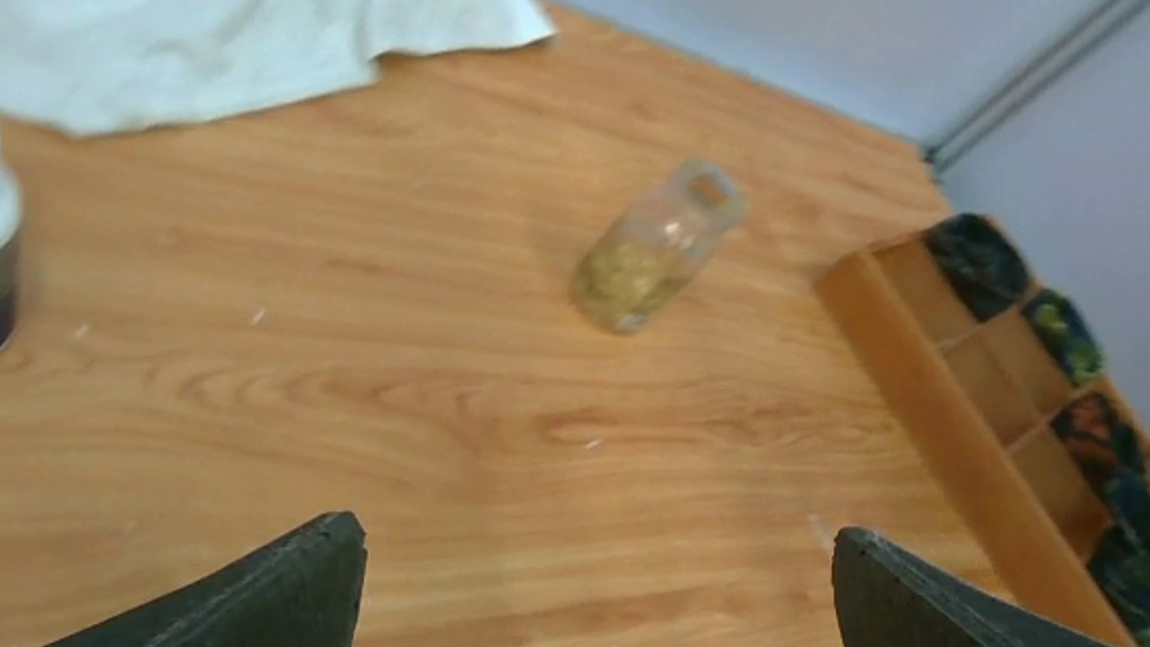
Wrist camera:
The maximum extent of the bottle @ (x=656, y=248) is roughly 10.3 centimetres.
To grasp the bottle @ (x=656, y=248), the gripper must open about 4.8 centimetres.
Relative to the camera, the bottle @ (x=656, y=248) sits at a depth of 40.7 centimetres.
